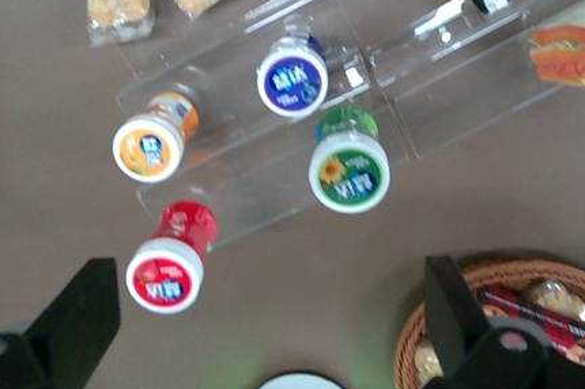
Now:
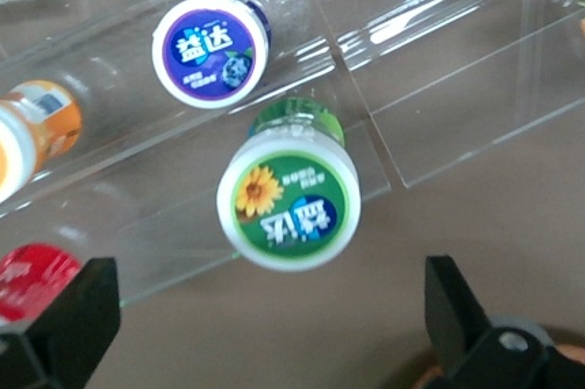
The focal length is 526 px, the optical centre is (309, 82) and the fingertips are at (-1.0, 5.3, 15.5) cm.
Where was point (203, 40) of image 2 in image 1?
[288, 75]
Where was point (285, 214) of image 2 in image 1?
[347, 181]
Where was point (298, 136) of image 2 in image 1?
[353, 139]
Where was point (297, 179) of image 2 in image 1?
[353, 162]
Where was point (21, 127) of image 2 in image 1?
[174, 130]
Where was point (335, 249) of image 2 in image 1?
[376, 199]
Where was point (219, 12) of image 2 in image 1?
[298, 58]
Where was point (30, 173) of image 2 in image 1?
[180, 157]
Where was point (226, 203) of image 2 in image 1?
[314, 177]
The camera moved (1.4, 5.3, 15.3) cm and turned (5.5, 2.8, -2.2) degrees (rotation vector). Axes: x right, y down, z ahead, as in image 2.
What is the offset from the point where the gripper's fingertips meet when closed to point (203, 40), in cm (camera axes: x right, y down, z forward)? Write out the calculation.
In image 1: (288, 75)
Lens distortion: small
Without the rotation = (288, 75) rotated by (-5.5, -2.8, 2.2) degrees = (261, 124)
Parallax in y = 124 - 40 = 84 px
Pixels from centre = 124 - 82 = 42 px
Depth = (focal length × move down - pixels from centre × move ahead) / parallax = (526 × 5.3 - 42 × 15.3) / 84 = (2787.8 - 642.6) / 84 = 2145.2 / 84 = 25.5 cm
Right of the camera = (x - centre x) × depth / focal length = (203 - 309) × 25.5 / 526 = -5.1 cm
Down from the camera = (y - centre y) × depth / focal length = (40 - 82) × 25.5 / 526 = -2.0 cm
Offset = (right, down, depth) - fingertips = (-5.1, -2.0, 25.5) - (-1.0, 5.3, 15.5) = (-4.1, -7.3, 10.0) cm
Between the fingers? no
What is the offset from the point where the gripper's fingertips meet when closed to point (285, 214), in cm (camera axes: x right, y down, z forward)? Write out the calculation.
In image 1: (347, 181)
Lens distortion: small
Without the rotation = (347, 181) rotated by (-5.5, -2.8, 2.2) degrees = (317, 235)
Parallax in x = 317 - 285 = 32 px
Pixels from centre = 317 - 309 = 8 px
Depth = (focal length × move right - pixels from centre × move ahead) / parallax = (526 × 1.4 - 8 × 15.3) / 32 = (736.4 - 122.4) / 32 = 614 / 32 = 19.2 cm
Right of the camera = (x - centre x) × depth / focal length = (285 - 309) × 19.2 / 526 = -0.9 cm
Down from the camera = (y - centre y) × depth / focal length = (214 - 82) × 19.2 / 526 = 4.8 cm
Offset = (right, down, depth) - fingertips = (-0.9, 4.8, 19.2) - (-1.0, 5.3, 15.5) = (0.1, -0.5, 3.7) cm
Between the fingers? no
